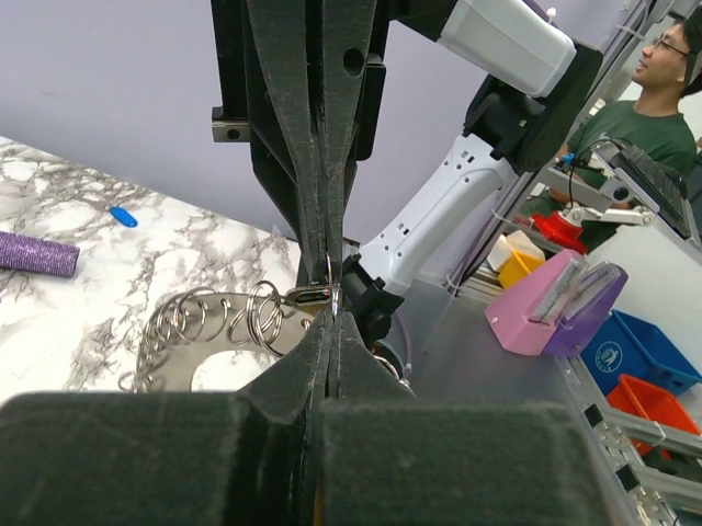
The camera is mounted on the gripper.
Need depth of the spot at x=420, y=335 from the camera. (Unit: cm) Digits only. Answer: 72.0
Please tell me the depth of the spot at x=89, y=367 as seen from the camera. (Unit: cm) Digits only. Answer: 43.5
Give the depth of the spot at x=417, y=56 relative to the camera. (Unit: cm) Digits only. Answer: 66.5
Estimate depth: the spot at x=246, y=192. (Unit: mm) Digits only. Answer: 782
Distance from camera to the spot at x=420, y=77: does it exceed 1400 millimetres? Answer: no
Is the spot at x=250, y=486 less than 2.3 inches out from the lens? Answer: yes
